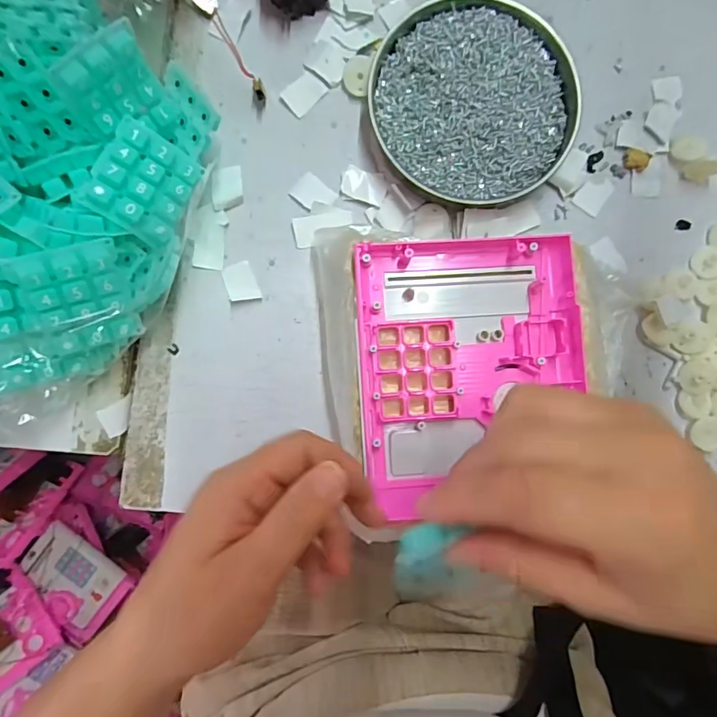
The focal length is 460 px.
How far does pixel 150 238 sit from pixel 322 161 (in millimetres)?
126

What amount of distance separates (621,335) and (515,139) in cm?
15.0

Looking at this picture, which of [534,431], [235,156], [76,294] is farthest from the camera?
[235,156]

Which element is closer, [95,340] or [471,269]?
[95,340]

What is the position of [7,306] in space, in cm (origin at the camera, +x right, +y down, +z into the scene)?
(-17.8, -2.6, 24.1)

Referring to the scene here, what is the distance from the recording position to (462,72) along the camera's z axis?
31.2 cm

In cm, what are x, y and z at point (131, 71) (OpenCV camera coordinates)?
(-12.3, -15.5, 26.2)

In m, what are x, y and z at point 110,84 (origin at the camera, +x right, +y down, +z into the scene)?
(-0.133, -0.146, 0.259)

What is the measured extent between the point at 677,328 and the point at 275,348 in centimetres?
27.7

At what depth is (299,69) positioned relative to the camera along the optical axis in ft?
1.073

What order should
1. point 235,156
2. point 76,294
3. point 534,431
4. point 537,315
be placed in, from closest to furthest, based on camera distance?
point 534,431
point 76,294
point 537,315
point 235,156

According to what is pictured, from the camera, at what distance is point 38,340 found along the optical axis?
254mm

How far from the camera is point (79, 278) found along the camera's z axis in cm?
24.7

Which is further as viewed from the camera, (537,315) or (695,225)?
(695,225)

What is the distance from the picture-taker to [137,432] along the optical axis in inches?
12.01

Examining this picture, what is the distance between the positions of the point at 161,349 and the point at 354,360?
134 millimetres

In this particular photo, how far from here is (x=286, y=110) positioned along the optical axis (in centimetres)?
32.6

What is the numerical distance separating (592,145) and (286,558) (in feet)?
1.105

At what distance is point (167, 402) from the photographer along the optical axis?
309mm

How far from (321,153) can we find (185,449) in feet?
0.717

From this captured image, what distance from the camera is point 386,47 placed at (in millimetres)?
310

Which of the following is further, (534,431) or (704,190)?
(704,190)

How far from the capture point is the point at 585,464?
15.1 centimetres
